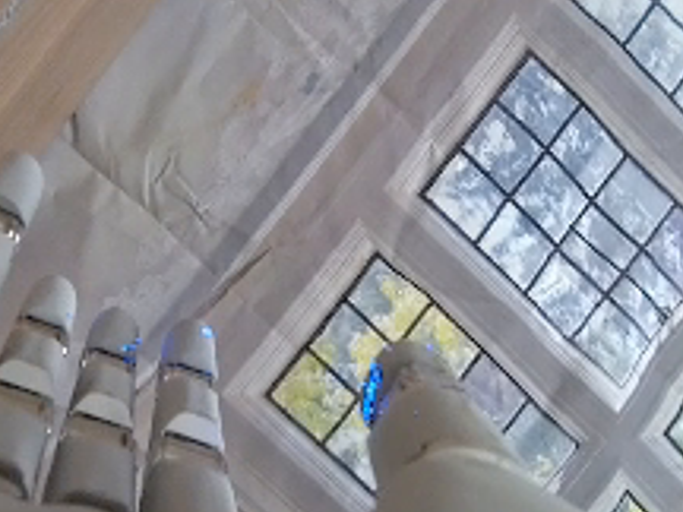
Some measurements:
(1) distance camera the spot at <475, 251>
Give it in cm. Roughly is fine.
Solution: 72 centimeters from the camera.
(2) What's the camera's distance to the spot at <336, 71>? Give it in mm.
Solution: About 694 millimeters.
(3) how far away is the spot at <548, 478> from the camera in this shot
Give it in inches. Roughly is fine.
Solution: That's 29 inches.
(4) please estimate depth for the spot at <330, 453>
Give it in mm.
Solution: Roughly 654 millimeters from the viewpoint.
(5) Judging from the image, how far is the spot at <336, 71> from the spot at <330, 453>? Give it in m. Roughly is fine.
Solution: Looks like 0.33 meters.
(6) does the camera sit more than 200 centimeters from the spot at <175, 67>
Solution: no
